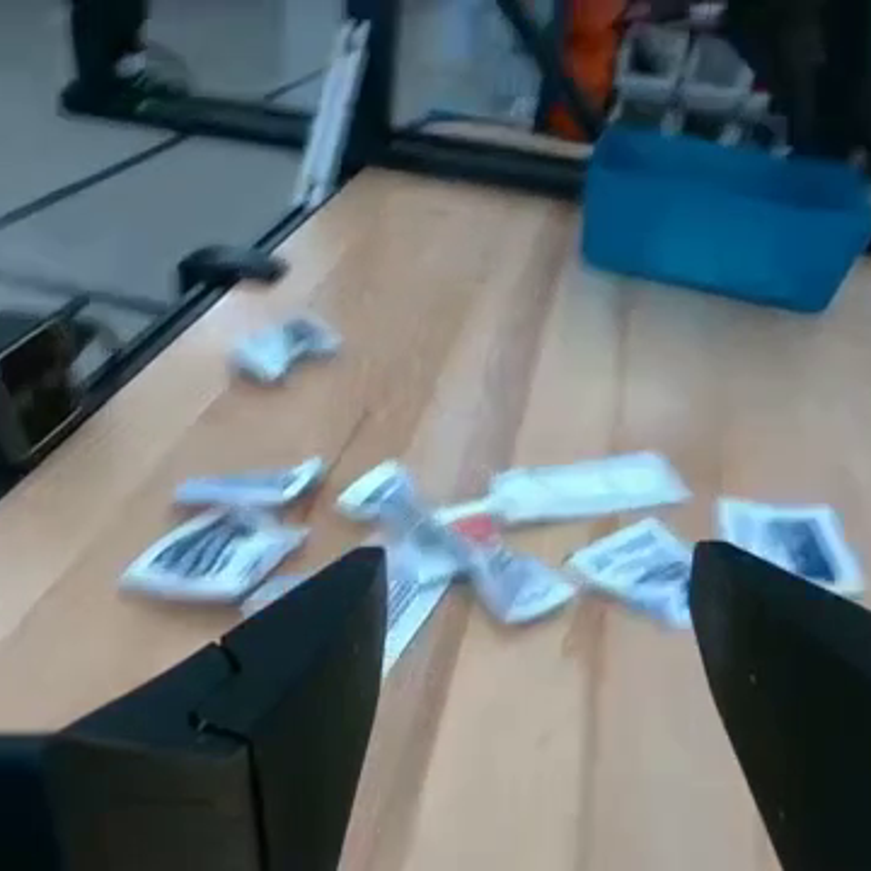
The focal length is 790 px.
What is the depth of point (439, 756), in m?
0.232
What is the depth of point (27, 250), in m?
2.242
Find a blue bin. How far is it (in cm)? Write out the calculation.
Location: (734, 221)
Endpoints: (584, 197), (865, 245)
Size in the image = √((865 − 584)² + (245 − 197)²) = 285 px
Actual size ≈ 17.6 cm
Distance = focal length × actual size / size in the image = 790 × 17.6 / 285 = 48.8 cm
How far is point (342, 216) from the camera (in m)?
0.569
